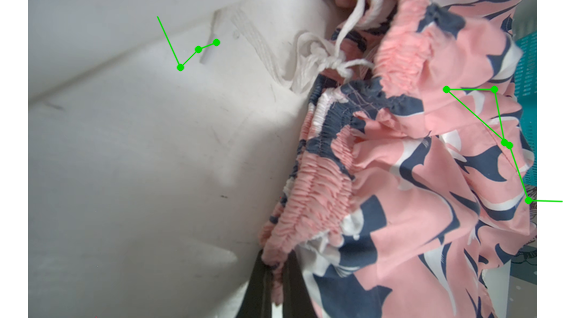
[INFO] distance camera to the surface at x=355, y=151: 0.095 m
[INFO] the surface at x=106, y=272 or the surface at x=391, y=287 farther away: the surface at x=391, y=287
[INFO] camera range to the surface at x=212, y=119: 0.076 m
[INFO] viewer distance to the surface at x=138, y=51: 0.061 m
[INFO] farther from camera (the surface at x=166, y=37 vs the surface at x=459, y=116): the surface at x=459, y=116
